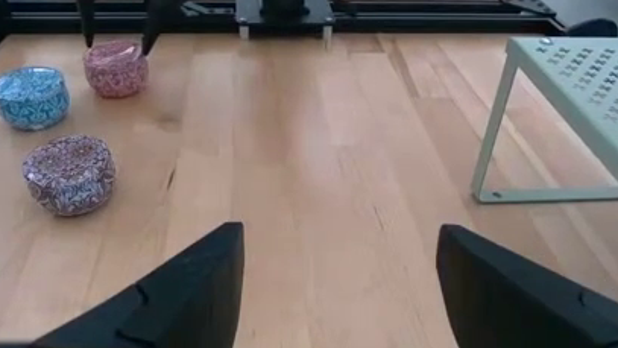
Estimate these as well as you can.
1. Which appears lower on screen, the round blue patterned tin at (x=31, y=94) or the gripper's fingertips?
The gripper's fingertips
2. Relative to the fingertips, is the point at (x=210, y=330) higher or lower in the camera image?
Lower
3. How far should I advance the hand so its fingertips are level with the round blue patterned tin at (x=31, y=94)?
33.2 centimetres
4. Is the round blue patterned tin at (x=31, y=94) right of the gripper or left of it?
Left
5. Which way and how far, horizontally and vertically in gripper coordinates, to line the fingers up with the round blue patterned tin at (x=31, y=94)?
25.1 centimetres left and 4.3 centimetres down
